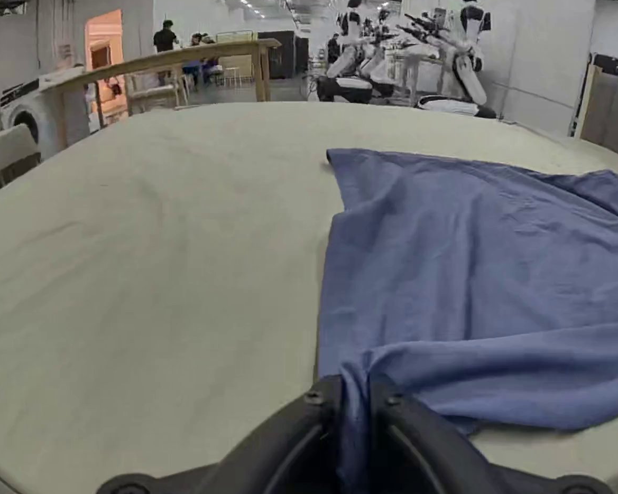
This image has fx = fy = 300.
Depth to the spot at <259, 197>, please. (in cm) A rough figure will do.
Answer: About 33 centimetres.
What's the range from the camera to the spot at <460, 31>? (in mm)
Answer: About 1864 millimetres.
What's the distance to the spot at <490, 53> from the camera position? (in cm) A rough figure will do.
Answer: About 267 centimetres.
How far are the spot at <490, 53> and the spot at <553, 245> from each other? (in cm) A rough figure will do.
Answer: About 388 centimetres.
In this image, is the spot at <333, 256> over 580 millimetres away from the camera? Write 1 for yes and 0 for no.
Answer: 0
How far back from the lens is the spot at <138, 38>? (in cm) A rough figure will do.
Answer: About 485 centimetres.
